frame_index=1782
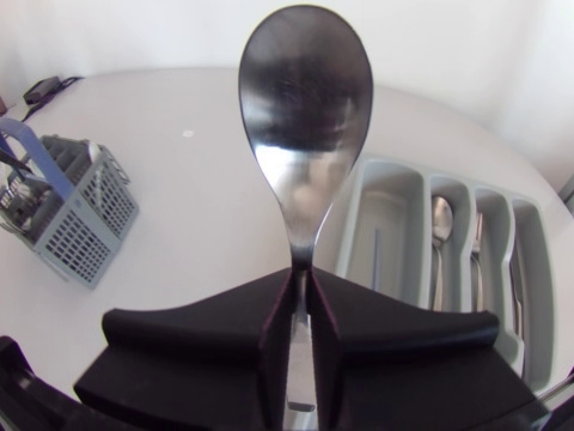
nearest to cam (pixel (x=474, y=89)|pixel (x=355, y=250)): pixel (x=355, y=250)
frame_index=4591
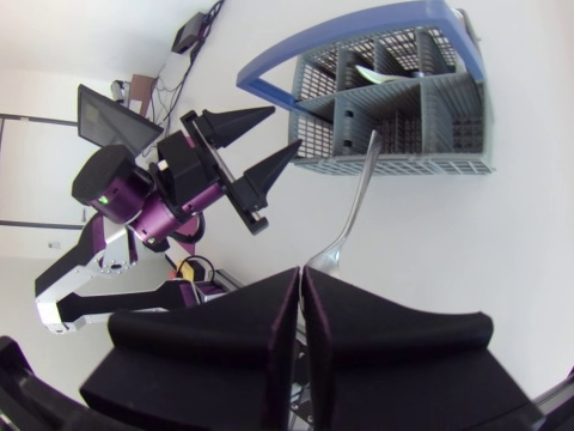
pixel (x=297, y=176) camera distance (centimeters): 47.1
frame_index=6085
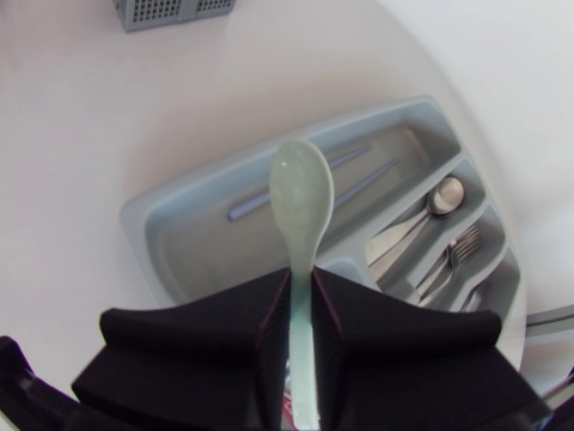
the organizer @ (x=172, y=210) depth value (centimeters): 16.2
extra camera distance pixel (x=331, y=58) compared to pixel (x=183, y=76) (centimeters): 10.1
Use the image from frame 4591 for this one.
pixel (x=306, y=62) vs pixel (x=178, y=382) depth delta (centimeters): 27.3
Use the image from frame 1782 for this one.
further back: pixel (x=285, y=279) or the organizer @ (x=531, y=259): organizer @ (x=531, y=259)
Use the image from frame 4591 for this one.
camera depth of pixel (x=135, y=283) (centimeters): 228.6
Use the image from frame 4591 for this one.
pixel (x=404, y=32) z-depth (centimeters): 22.0
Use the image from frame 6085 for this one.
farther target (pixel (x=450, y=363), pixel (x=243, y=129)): pixel (x=243, y=129)
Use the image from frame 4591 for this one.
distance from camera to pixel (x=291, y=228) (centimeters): 47.9
